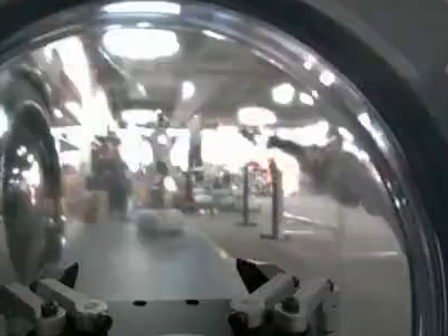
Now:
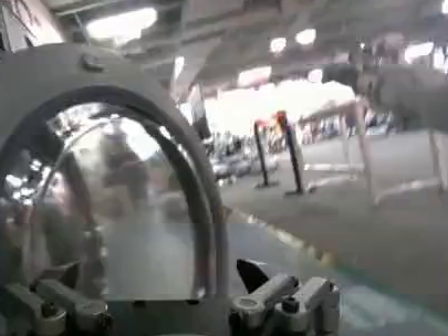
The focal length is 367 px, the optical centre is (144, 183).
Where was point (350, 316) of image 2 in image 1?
out of view
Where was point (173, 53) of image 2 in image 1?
[183, 79]
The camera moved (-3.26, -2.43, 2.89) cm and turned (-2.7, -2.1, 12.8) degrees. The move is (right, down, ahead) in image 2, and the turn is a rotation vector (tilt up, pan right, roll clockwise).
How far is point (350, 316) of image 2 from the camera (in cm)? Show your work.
Same point in image 1: out of view, so can't triangulate
Depth ≈ 120.6 cm
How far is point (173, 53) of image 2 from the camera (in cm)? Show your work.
Same point in image 1: (183, 79)
Lens distortion: small
Corrected for the turn = (183, 79) rotated by (2.7, 2.1, -12.8) degrees = (171, 52)
Parallax in x = 171 − 173 = -2 px, too small to triangulate
Depth ≈ 695.8 cm
